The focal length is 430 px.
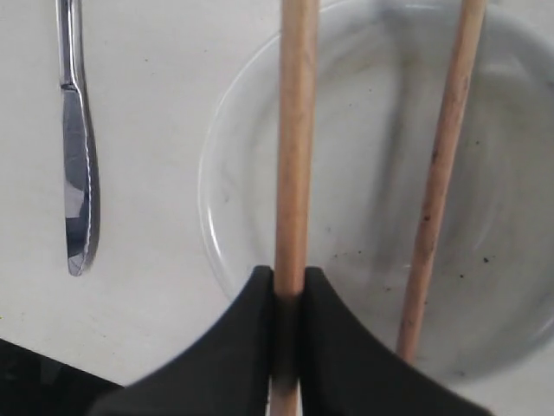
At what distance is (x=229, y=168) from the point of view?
0.18 m

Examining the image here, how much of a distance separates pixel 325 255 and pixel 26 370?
0.39 metres

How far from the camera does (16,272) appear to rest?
9.92 inches

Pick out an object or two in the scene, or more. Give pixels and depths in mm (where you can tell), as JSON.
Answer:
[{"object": "bowl", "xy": [217, 217]}, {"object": "knife", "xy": [76, 165], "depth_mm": 222}]

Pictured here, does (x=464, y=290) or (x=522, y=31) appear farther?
(x=464, y=290)

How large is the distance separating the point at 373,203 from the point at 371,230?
0.46 inches

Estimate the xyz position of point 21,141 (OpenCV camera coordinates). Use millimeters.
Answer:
(-138, -27, 233)

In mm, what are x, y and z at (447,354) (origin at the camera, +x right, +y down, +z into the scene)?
(71, 68, 180)

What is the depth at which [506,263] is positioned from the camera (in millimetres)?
170

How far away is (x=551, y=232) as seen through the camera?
0.529ft

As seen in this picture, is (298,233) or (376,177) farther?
(376,177)

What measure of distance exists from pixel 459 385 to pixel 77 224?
20.0 centimetres

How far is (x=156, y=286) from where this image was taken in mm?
228

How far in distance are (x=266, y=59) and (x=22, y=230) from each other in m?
0.17

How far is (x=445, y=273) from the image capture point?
176 millimetres

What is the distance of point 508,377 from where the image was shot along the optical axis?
0.614 ft

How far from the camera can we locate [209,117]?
7.92 inches

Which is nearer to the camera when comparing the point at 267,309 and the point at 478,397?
the point at 267,309
